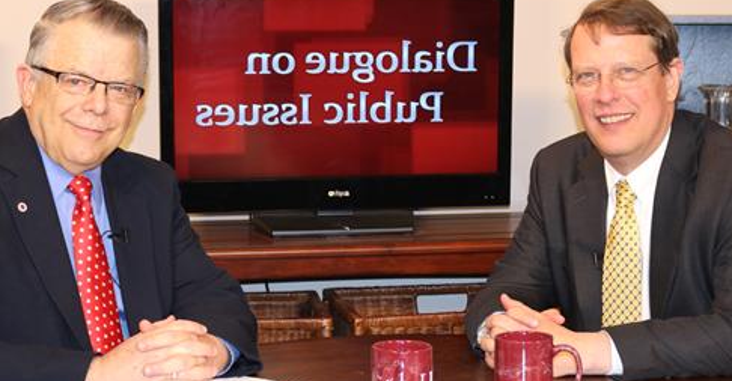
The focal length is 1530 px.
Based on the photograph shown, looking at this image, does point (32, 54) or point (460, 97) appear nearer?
point (32, 54)

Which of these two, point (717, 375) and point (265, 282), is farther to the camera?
point (265, 282)

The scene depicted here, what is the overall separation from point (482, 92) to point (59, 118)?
204 centimetres

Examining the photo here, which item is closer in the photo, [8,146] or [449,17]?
[8,146]

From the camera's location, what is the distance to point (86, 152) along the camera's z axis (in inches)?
105

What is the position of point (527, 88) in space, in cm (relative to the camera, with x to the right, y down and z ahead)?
(50, -32, 475)

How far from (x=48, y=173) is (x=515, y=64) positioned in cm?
229

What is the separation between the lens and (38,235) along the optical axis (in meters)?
2.61

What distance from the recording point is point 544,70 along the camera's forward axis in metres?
4.74

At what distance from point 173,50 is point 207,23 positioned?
0.39ft

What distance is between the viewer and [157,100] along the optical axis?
4.56 m

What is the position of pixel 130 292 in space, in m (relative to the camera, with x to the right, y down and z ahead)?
(-0.43, 0.19, 2.76)

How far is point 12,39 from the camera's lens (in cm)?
445

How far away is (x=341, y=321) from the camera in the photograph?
4.35 metres

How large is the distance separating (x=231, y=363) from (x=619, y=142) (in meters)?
0.87

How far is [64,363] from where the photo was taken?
2.40m

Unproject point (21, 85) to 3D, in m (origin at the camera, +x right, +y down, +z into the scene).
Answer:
(-0.61, -0.19, 2.72)

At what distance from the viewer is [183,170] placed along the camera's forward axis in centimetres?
439

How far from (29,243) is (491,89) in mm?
2148

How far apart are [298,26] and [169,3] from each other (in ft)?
1.24

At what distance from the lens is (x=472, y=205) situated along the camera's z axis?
14.9 feet
